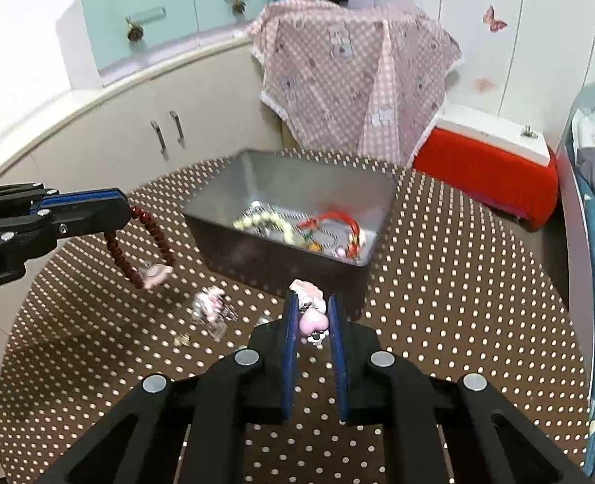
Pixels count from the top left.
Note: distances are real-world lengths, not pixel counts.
- Work out how far point <291, 425> is from point <391, 152>. Reply in plain English.
- Somewhere around 849 millimetres.
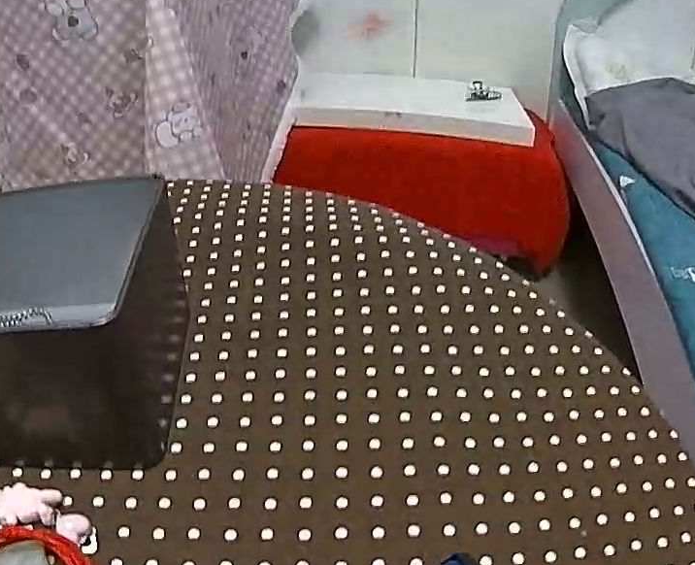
- Work out how far point <263, 34> is from point <268, 433>. Reply in plain English.
- Somewhere around 1165 millimetres.
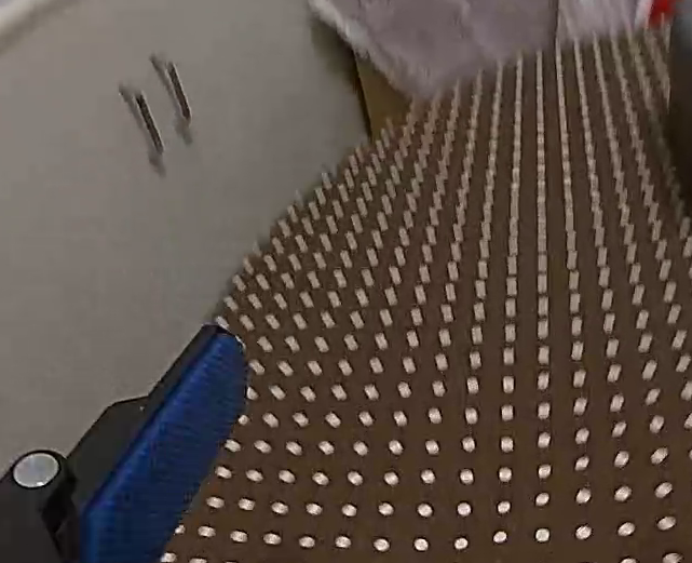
- Work out how far point <234, 115> is from point <311, 5>. Reply in plain English.
- Somewhere around 278 millimetres.
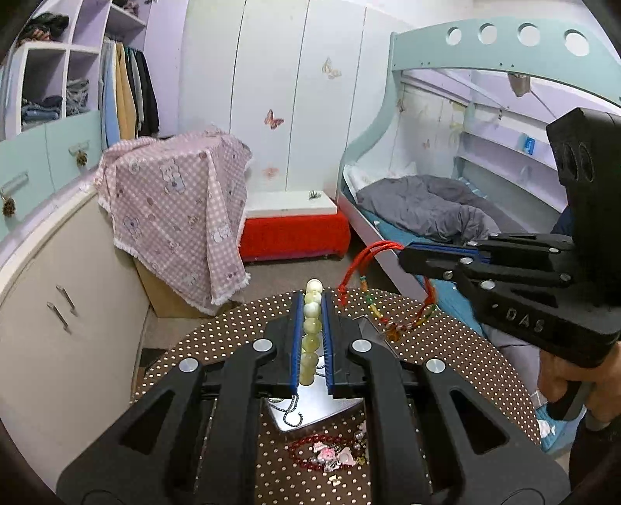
- Work out how far point <167, 359> is from point <339, 206>. Reply in plain English.
- Somewhere around 1560 millimetres.
